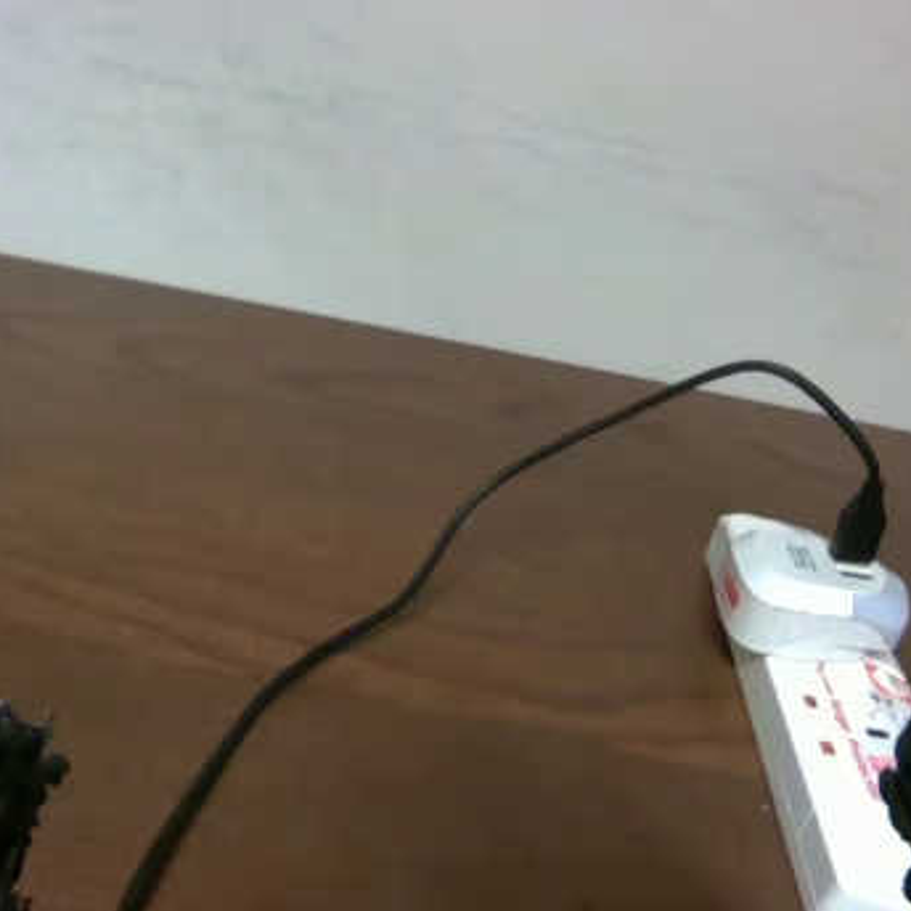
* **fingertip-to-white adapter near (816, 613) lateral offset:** 14.0 centimeters to the right
